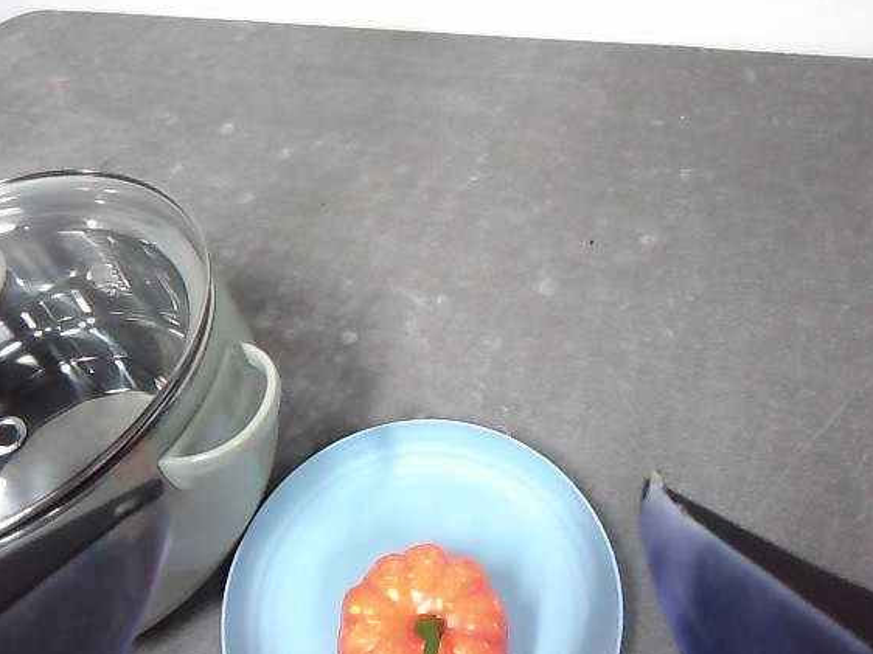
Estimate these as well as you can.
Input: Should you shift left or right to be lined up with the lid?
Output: left
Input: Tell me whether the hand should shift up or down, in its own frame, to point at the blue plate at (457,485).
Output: down
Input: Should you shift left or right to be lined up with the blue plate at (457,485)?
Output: right
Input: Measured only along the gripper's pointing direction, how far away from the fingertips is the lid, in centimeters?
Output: around 28.2 cm
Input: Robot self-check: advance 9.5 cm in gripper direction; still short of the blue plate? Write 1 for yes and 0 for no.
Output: 1
